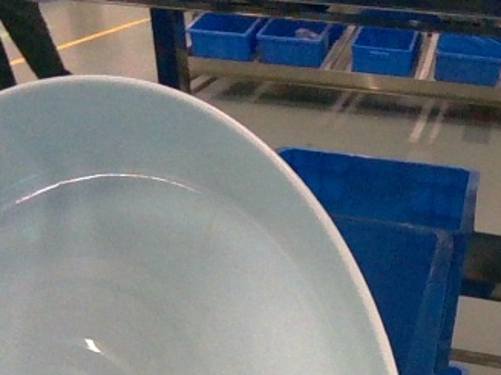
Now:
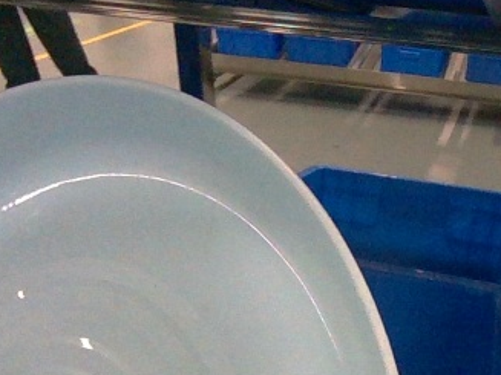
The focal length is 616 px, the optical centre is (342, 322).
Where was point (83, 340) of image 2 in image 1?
moved
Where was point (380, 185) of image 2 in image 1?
[346, 164]
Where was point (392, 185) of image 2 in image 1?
[357, 164]
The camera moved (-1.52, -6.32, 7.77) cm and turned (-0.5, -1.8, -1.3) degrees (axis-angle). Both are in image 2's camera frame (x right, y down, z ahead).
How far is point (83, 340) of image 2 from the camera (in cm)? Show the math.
In image 1: it moved, so can't triangulate
Estimated depth ≈ 14.0 cm
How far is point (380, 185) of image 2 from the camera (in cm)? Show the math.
In image 1: (346, 164)
Lens distortion: small
With the camera's turn undone = (346, 164) rotated by (0.5, 1.8, 1.3) degrees = (369, 158)
Shift in y = 158 - 185 = -27 px
Pixels from centre = 158 - 322 = -164 px
Depth = (focal length · move down - pixels from centre · move ahead) / shift = (616 · (-6.32) - (-164) · 7.77) / (-27) = (-3893.12 - (-1274.28)) / (-27) = -2618.84 / (-27) = 97.0 cm
